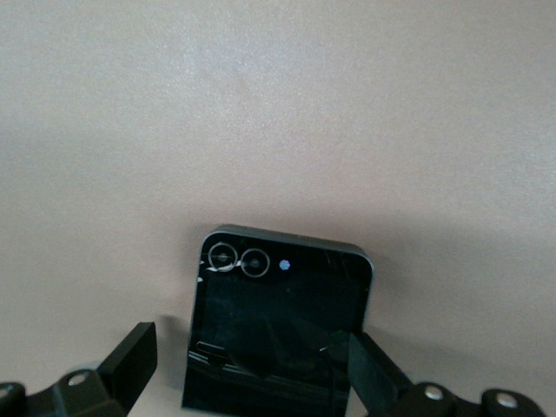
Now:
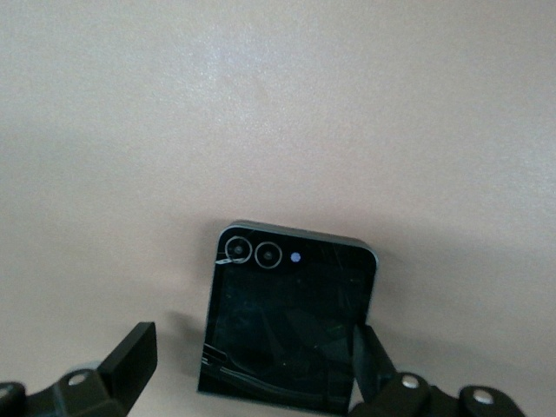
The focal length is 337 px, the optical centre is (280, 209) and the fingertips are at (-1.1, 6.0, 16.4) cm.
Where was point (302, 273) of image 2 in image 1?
[292, 281]
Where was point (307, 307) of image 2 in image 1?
[297, 317]
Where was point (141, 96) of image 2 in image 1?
[114, 93]
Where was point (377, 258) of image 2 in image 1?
[372, 264]
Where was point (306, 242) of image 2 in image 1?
[295, 249]
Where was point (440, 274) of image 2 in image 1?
[439, 278]
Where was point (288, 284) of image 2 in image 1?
[277, 293]
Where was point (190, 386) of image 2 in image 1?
[175, 400]
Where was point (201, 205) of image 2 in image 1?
[181, 208]
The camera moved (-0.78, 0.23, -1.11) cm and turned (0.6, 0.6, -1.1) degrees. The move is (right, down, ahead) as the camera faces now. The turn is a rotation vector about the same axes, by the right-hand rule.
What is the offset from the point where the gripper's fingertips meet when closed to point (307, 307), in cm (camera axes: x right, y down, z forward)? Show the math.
In image 1: (297, 317)
Lens distortion: small
Corrected for the turn = (297, 317) rotated by (-0.6, -0.6, 1.1) degrees = (291, 321)
Shift in x = 291 - 307 = -16 px
Pixels from centre = 291 - 280 = 11 px
Depth = (focal length × move right - pixels from centre × move ahead) / shift = (337 × (-0.78) - 11 × (-1.11)) / (-16) = (-262.86 - (-12.21)) / (-16) = -250.65 / (-16) = 15.7 cm
Right of the camera = (x - centre x) × depth / focal length = (307 - 280) × 15.7 / 337 = 1.3 cm
Down from the camera = (y - centre y) × depth / focal length = (307 - 209) × 15.7 / 337 = 4.6 cm
Offset = (right, down, depth) - fingertips = (1.3, 4.6, 15.7) - (-1.1, 6.0, 16.4) = (2.4, -1.4, -0.7) cm
Between the fingers? maybe
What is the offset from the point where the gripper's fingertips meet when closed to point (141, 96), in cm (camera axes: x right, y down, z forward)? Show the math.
In image 1: (114, 93)
Lens distortion: small
Corrected for the turn = (114, 93) rotated by (-0.6, -0.6, 1.1) degrees = (112, 93)
Shift in x = 112 - 141 = -29 px
Pixels from centre = 112 - 280 = -168 px
Depth = (focal length × move right - pixels from centre × move ahead) / shift = (337 × (-0.78) - (-168) × (-1.11)) / (-29) = (-262.86 - 186.48) / (-29) = -449.34 / (-29) = 15.5 cm
Right of the camera = (x - centre x) × depth / focal length = (141 - 280) × 15.5 / 337 = -6.4 cm
Down from the camera = (y - centre y) × depth / focal length = (96 - 209) × 15.5 / 337 = -5.2 cm
Offset = (right, down, depth) - fingertips = (-6.4, -5.2, 15.5) - (-1.1, 6.0, 16.4) = (-5.3, -11.2, -0.9) cm
Between the fingers? no
